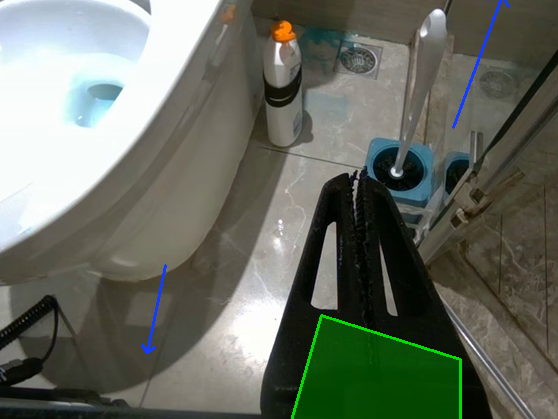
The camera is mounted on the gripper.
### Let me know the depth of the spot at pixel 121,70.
23.7 in

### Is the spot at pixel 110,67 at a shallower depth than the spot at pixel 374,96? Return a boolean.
true

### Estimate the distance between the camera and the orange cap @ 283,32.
24.3 in

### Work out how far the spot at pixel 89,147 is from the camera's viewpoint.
14.5 in

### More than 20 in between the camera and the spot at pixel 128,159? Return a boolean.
false

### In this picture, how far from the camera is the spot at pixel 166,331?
27.8 in

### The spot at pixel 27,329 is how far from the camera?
28.1 in

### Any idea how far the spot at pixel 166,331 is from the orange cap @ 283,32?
20.2 in

